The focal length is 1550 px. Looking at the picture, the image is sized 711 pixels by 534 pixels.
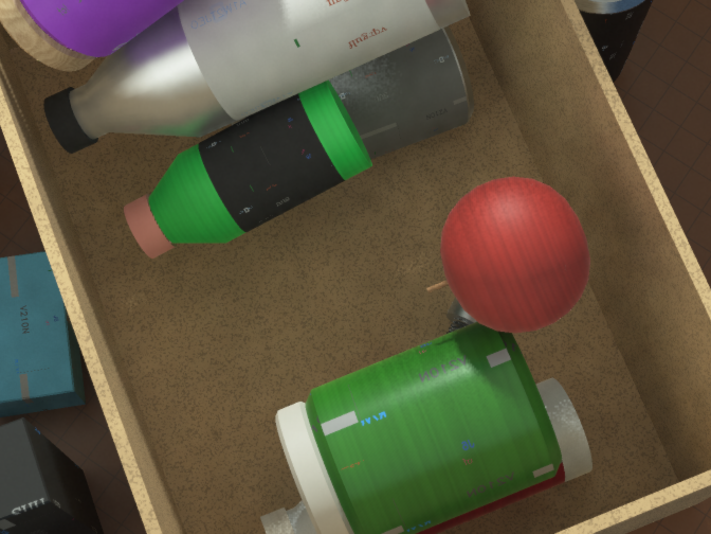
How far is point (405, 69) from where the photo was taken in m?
0.803

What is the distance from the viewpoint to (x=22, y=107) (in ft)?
2.606

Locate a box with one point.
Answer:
(24, 337)

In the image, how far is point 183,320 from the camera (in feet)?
2.735

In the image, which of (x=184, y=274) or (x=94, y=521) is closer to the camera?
(x=94, y=521)

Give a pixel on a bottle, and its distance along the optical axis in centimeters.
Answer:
(234,63), 72.0 centimeters

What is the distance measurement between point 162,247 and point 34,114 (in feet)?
0.477

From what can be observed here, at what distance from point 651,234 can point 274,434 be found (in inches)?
9.25

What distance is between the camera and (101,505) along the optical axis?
810 millimetres

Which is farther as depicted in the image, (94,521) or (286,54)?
(94,521)

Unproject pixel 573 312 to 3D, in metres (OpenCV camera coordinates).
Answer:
(0.118, 0.024, 0.836)

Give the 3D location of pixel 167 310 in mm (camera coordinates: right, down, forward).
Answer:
(-101, 24, 835)

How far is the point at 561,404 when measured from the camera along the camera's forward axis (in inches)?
30.39

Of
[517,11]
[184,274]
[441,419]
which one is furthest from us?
[184,274]

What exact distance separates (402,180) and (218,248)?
0.108 meters

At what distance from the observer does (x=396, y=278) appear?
84.1 centimetres

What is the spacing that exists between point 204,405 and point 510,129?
0.227 metres

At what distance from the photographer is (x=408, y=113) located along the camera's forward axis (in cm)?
80.9

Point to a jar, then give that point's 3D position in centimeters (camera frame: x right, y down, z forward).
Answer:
[420, 435], at (2.9, 7.4, 68.3)

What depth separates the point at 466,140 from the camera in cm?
86.2
